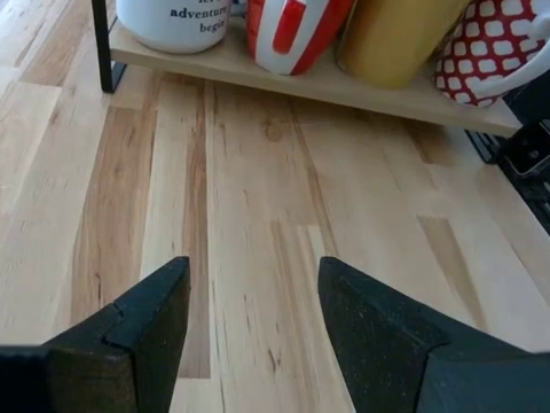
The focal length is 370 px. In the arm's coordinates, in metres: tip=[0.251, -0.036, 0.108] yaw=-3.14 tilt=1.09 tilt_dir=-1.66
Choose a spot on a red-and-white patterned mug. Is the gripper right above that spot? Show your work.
Red-and-white patterned mug: at (493, 52)
Going straight down, the gripper lands at: (205, 395)
Offset right in the image ≈ 0.226 m
Offset up in the image ≈ 0.258 m
Image right, in the arm's axes = (cos(yaw), sin(yaw)) = (cos(-3.14), sin(-3.14)) = (-1.000, -0.002)
Image up, in the arm's axes = (-sin(yaw), cos(yaw)) = (0.002, -1.000)
Move = offset right × image right + offset up × image up = 0.226 × (-1.000, -0.002) + 0.258 × (0.002, -1.000) = (-0.225, -0.258) m
Goal = tip + move = (0.251, -0.036) + (-0.225, -0.258) = (0.026, -0.294) m
Distance to move = √((-0.225)² + (-0.258)²) = 0.342 m
Lined up (within 0.02 m)? 0.342 ≥ 0.02, so no
